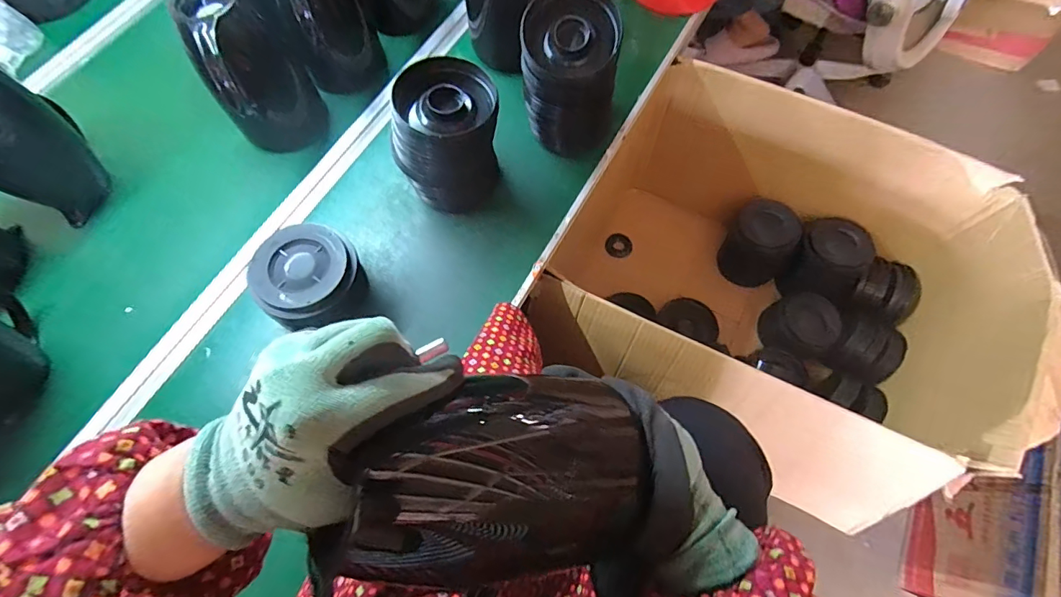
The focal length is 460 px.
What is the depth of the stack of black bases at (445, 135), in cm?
60.3
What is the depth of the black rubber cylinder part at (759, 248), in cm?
96.6
